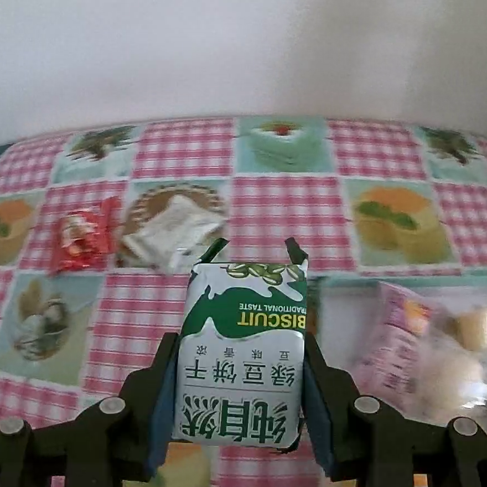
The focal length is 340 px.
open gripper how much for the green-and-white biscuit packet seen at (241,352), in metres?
Something like 0.038 m.
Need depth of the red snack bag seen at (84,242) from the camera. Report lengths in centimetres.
That's 30.9 cm.
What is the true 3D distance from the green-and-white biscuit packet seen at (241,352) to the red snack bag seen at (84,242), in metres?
Just about 0.259 m.
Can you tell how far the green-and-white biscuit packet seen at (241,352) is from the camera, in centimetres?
Looks like 10.1 cm.
